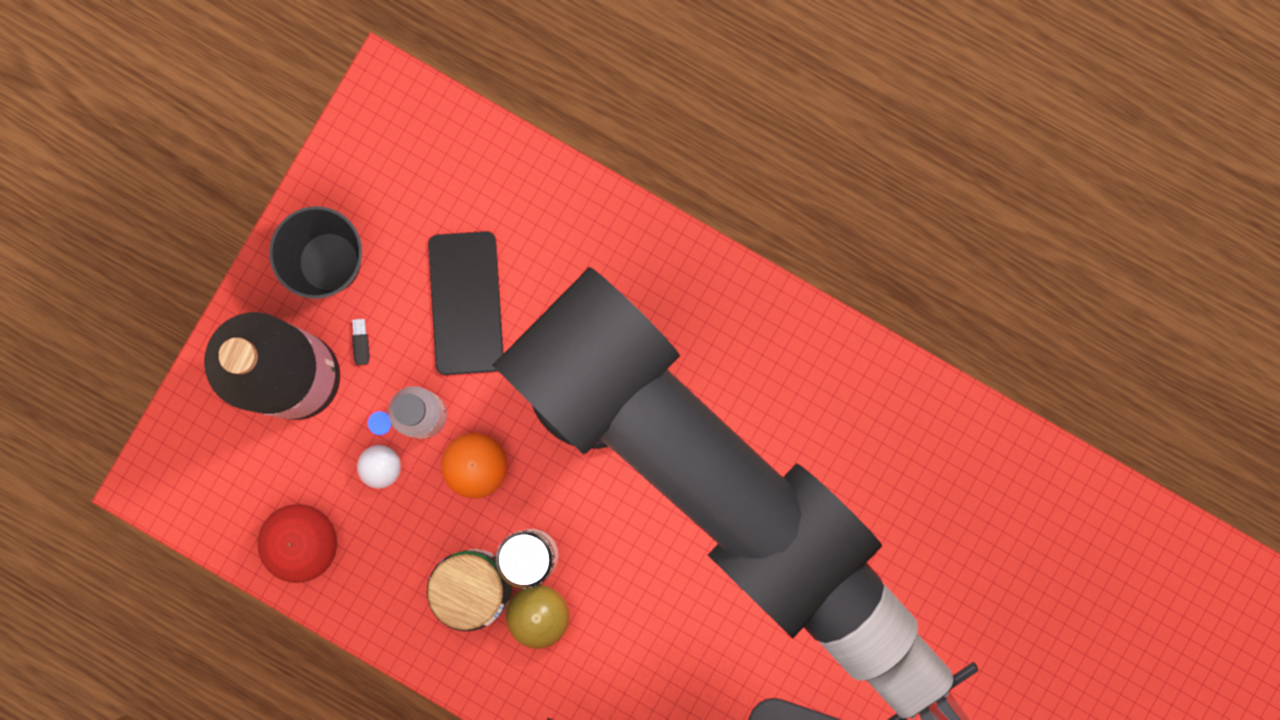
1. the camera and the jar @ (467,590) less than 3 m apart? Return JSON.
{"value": true}
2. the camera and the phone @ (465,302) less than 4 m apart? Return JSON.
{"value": true}
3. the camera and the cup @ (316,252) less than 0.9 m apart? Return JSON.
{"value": false}
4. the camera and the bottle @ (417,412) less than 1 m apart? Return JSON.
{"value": false}
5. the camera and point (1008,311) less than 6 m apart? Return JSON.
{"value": true}
